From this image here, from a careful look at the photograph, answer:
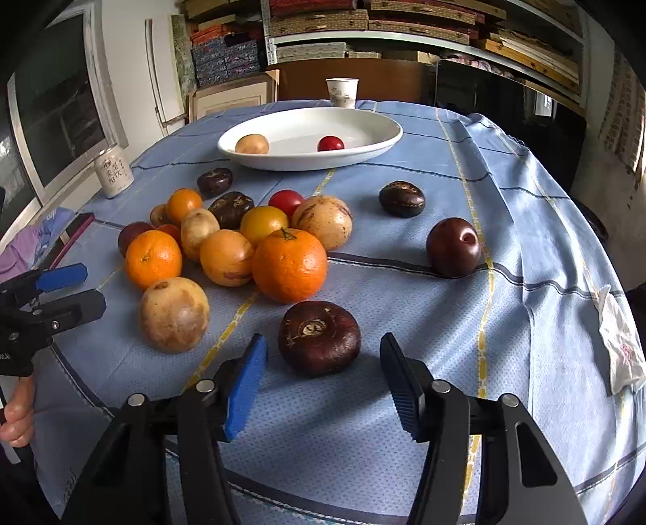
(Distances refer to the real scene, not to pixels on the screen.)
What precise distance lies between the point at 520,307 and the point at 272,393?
0.554 ft

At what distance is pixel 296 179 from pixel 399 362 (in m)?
0.226

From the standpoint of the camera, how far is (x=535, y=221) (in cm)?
19.9

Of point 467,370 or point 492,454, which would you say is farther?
point 467,370

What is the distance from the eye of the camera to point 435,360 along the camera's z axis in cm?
11.7

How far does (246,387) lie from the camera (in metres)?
0.084

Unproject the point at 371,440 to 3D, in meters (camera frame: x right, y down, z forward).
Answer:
(0.021, 0.076, 0.094)

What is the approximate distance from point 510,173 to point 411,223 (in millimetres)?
242

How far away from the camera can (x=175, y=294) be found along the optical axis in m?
0.115

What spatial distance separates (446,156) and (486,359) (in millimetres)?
307

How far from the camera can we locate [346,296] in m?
0.156

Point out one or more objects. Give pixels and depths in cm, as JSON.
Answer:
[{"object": "tablecloth", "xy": [404, 291], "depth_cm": 15.6}, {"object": "dark round fruit", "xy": [319, 337], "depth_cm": 11.6}]

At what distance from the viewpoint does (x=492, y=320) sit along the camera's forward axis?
13.1cm

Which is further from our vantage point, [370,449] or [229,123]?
[229,123]

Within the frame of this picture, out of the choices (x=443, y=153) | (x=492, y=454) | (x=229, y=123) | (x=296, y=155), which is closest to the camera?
(x=492, y=454)

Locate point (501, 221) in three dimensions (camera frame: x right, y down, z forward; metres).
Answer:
(0.167, -0.050, 0.188)

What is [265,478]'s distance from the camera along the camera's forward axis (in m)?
0.080

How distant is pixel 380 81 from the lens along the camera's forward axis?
0.988 m
